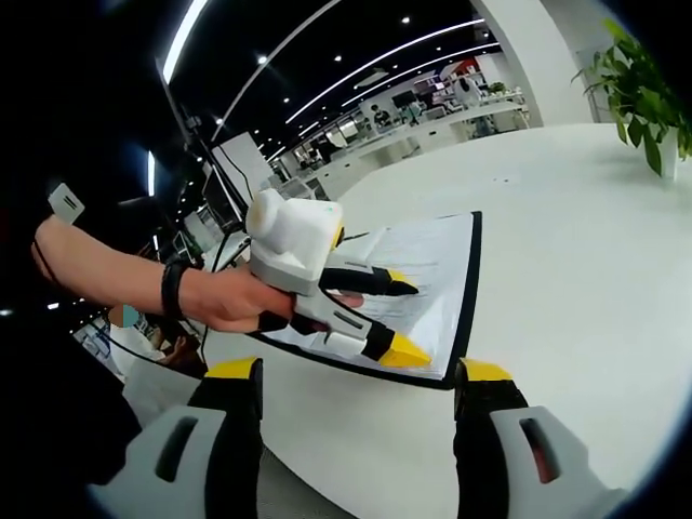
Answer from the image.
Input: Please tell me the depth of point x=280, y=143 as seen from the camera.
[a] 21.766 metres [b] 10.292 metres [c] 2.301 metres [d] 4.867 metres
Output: d
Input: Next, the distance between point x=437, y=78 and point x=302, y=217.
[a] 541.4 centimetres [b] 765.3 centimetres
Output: a
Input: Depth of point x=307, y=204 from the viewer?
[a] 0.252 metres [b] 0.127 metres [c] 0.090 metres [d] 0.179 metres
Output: d
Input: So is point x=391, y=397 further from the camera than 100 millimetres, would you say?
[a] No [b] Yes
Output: b
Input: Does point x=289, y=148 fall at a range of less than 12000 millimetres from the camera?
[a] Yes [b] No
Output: a
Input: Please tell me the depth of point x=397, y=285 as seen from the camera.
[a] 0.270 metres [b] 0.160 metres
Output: a
